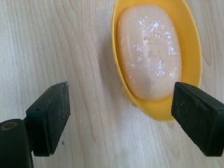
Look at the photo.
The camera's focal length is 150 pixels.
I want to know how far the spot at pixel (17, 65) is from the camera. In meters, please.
It's about 0.175 meters away.
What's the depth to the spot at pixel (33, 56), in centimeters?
Somewhere near 17.7 centimeters.
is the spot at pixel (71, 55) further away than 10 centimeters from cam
yes
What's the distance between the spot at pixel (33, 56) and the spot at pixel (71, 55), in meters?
~0.045 meters
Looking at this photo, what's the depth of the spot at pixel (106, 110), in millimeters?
Around 180 millimeters.
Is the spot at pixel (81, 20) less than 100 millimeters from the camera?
no
